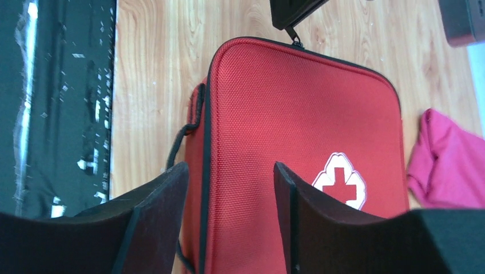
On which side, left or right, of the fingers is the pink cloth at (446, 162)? right
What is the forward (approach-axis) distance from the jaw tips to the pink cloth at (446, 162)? around 5.7 in
